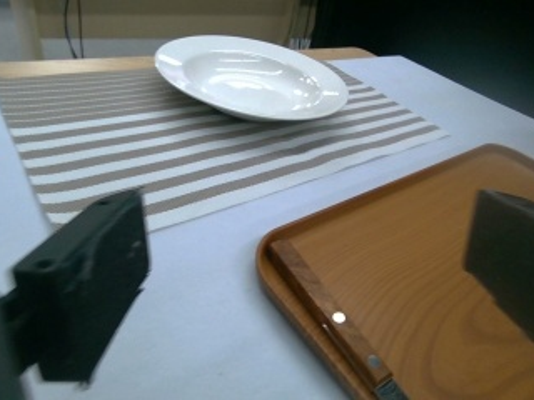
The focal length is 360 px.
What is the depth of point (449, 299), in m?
0.24
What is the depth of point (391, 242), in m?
0.27
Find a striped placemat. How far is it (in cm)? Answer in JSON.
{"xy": [112, 134], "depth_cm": 30.9}
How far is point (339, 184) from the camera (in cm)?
32.1
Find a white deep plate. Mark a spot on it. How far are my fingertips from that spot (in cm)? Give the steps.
Where the fingertips would meet: pixel (301, 206), depth ≈ 11.2 cm
White deep plate: pixel (249, 77), depth ≈ 44.4 cm
Forward = object depth - fingertip depth = 44.4 - 11.2 = 33.2 cm
Right of the fingertips ≈ -3.4 cm
Down from the fingertips ≈ -15.3 cm
Straight-line distance = √(forward² + right² + down²) = √(33.2² + (-3.4)² + (-15.3)²) = 36.7 cm
